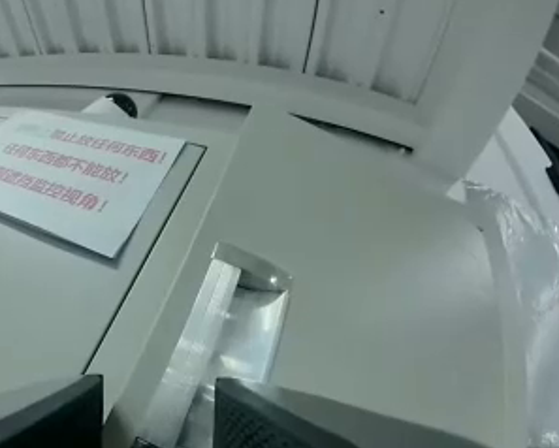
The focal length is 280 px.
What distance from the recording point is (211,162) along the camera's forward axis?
0.865 feet

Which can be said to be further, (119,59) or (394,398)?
(119,59)

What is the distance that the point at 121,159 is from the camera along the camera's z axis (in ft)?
0.78

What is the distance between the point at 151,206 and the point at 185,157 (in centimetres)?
7.0

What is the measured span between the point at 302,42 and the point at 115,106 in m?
1.04

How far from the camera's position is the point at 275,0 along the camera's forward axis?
1025 mm

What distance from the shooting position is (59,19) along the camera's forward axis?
1.01m

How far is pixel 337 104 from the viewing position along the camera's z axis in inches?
44.54

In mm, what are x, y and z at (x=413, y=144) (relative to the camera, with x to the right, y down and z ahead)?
(547, -314, 1193)

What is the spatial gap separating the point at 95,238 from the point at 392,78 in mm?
1355

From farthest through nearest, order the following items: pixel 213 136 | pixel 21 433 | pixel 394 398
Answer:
pixel 213 136, pixel 394 398, pixel 21 433

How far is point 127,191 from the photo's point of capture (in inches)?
8.50

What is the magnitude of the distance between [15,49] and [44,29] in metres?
0.32

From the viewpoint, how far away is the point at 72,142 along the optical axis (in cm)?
23.5

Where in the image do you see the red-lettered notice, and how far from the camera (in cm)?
(68, 177), 20.6 cm

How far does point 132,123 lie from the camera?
0.28 m

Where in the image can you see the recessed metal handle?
(221, 326)

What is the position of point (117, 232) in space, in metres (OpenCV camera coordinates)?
(-0.118, 0.005, 0.188)

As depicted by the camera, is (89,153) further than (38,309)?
Yes
